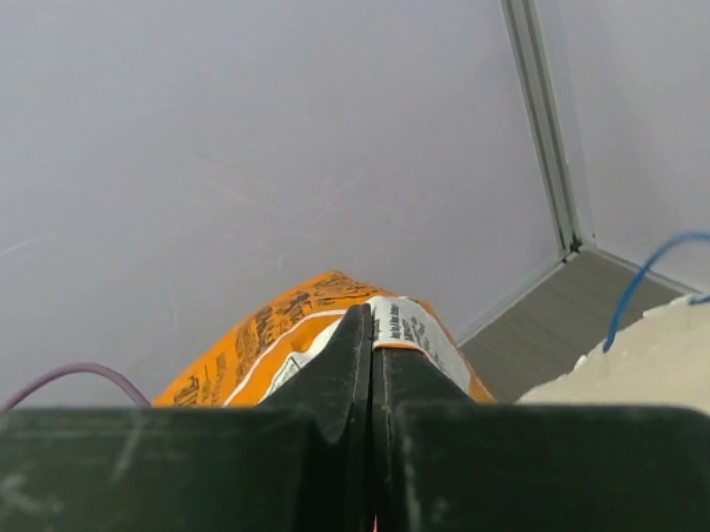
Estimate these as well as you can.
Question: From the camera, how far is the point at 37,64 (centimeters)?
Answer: 51.0 cm, roughly.

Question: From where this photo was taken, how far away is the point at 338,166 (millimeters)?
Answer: Around 681 mm.

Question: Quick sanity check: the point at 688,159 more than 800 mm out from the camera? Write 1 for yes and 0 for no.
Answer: 0

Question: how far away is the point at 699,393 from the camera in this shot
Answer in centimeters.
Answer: It's 47.1 cm away.

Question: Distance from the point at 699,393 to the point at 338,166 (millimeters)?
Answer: I get 459 mm.

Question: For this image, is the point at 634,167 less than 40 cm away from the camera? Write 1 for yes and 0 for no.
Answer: 0

